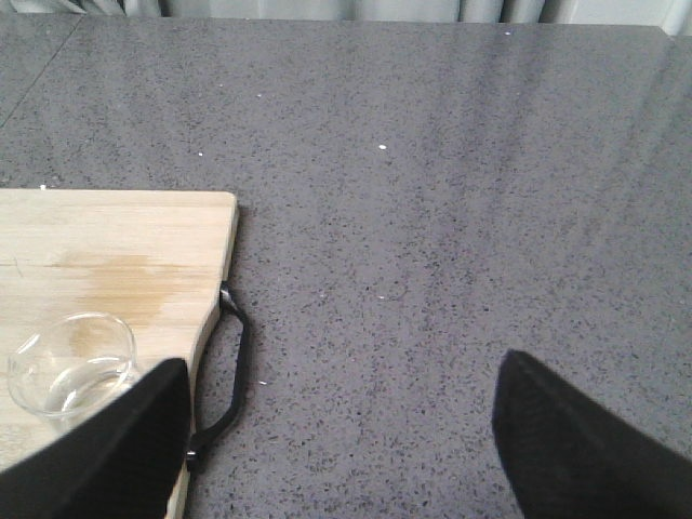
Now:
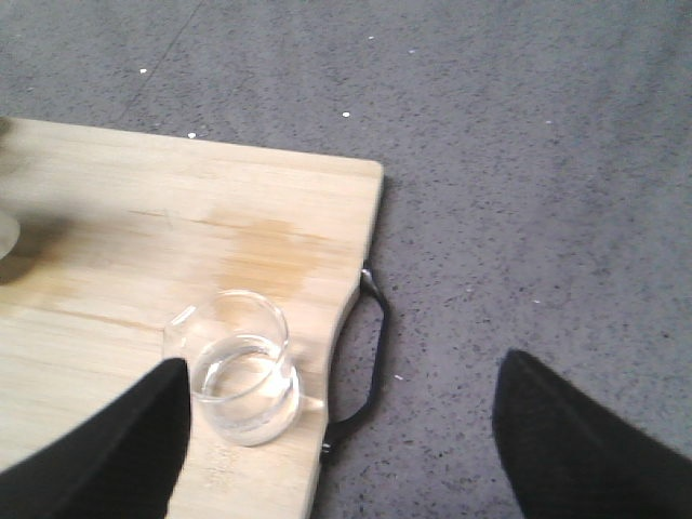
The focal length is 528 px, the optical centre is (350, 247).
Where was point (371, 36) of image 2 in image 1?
[221, 83]
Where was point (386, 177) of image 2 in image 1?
[241, 206]
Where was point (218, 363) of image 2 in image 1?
[75, 392]
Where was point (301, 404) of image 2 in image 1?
hidden
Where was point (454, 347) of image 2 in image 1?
[312, 347]
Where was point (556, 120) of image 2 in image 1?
[388, 145]
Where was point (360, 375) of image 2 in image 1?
[225, 387]
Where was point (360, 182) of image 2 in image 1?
[214, 211]
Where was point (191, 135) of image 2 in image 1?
[42, 187]
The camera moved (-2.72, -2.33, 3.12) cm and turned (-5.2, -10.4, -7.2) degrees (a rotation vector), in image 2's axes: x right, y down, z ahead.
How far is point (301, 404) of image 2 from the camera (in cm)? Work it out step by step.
In image 1: hidden, so can't triangulate
Estimated depth ≈ 25.1 cm
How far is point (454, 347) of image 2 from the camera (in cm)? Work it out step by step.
In image 1: (312, 347)
Lens distortion: small
Corrected for the turn = (312, 347) rotated by (5.2, 10.4, 7.2) degrees = (399, 299)
Parallax in x = 399 - 454 = -55 px
Pixels from centre = 399 - 350 = 49 px
Depth = (focal length × move right - pixels from centre × move ahead) / parallax = (528 × (-2.72) - 49 × 3.12) / (-55) = (-1436.16 - 152.88) / (-55) = -1589.04 / (-55) = 28.9 cm
